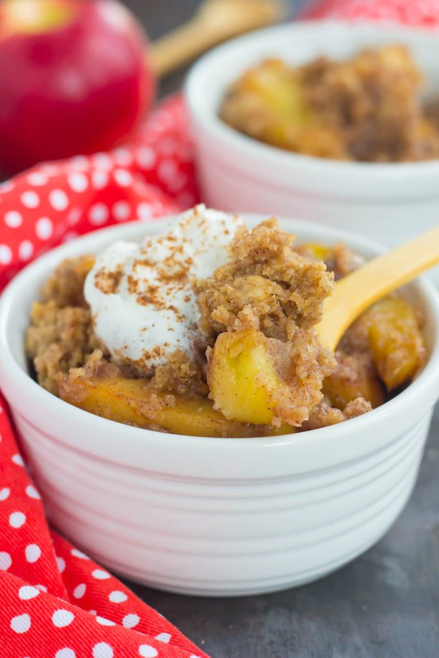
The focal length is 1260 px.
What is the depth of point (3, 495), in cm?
28.9
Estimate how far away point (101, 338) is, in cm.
28.9
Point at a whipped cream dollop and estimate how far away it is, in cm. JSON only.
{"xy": [157, 288], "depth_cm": 28.7}
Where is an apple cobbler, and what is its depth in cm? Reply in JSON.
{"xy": [216, 334], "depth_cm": 27.7}
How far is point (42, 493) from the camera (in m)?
0.299
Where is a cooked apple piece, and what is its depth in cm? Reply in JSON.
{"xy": [154, 407], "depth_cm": 27.0}
